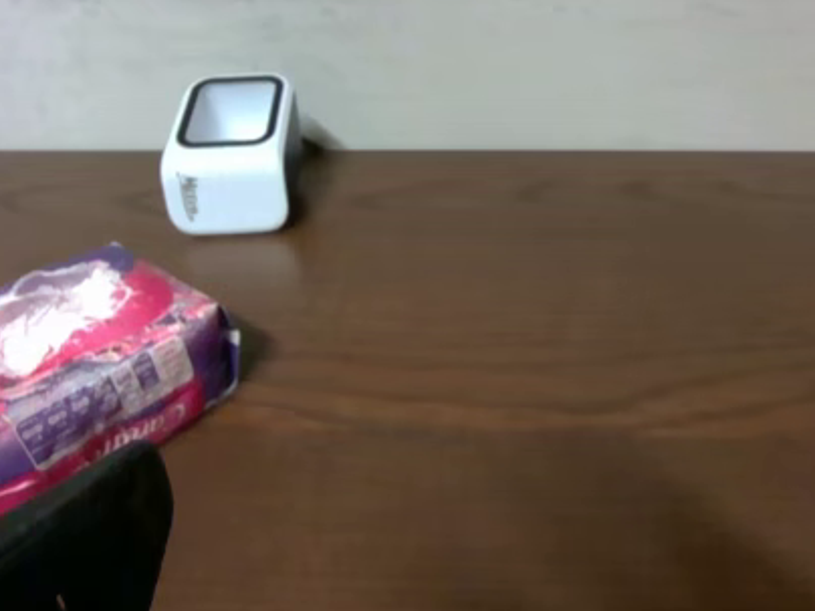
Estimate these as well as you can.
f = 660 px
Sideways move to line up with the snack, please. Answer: left: 17.5 centimeters
